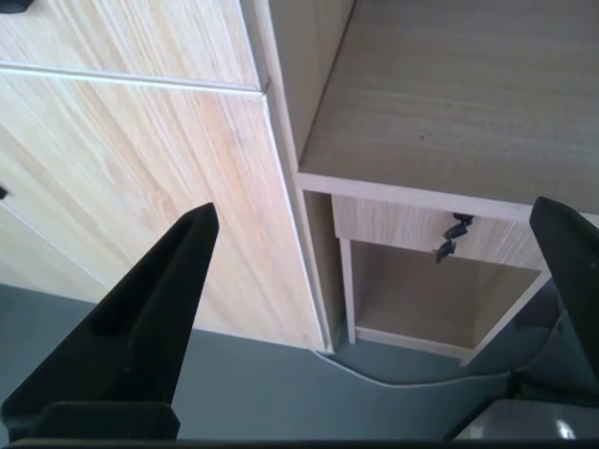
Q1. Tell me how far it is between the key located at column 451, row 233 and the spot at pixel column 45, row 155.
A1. 448 mm

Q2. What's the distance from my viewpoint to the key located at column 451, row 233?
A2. 411 mm

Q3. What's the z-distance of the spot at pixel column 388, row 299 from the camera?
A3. 941 mm

